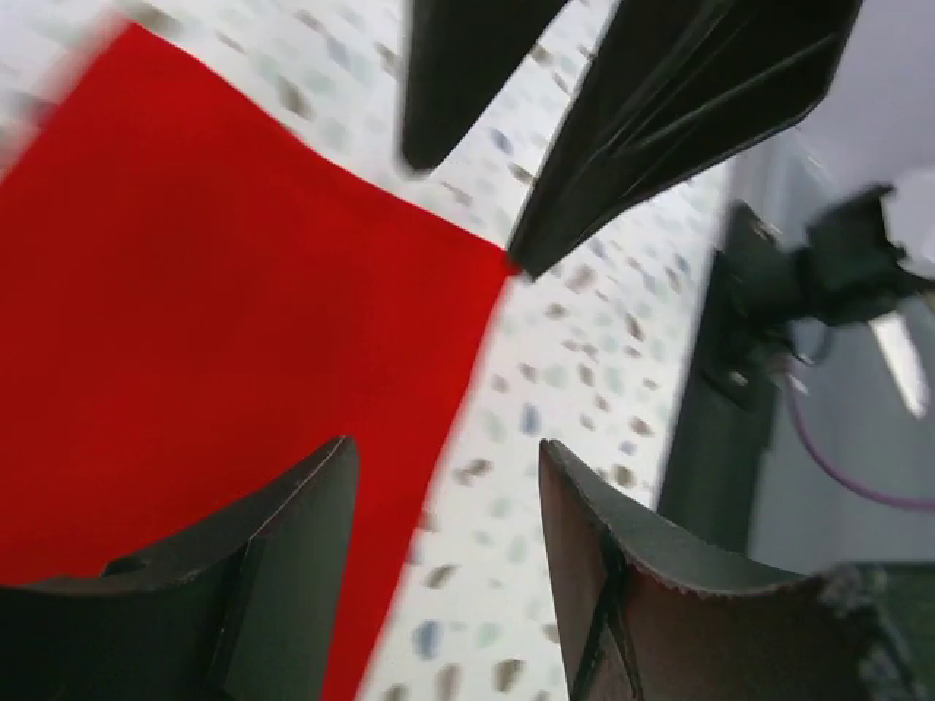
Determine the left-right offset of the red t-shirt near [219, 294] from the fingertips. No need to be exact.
Close to 10 cm to the left.
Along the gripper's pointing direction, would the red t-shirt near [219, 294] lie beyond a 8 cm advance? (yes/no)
yes
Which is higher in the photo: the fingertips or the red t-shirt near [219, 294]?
In the photo, the red t-shirt near [219, 294] appears higher than the fingertips.
